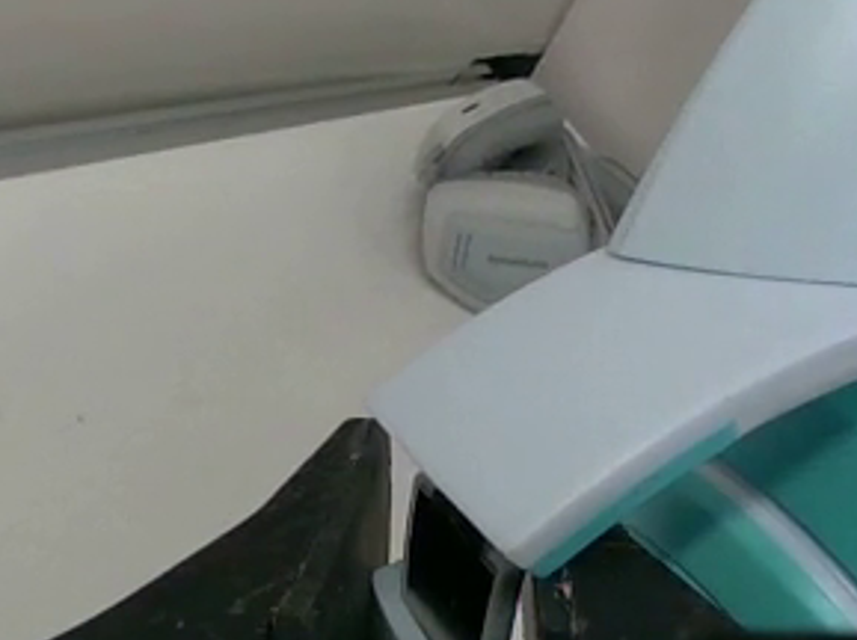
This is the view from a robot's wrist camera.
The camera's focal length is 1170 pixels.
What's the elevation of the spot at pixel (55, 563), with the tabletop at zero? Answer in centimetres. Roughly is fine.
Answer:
0 cm.
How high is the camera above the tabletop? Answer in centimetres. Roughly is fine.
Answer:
51 cm.
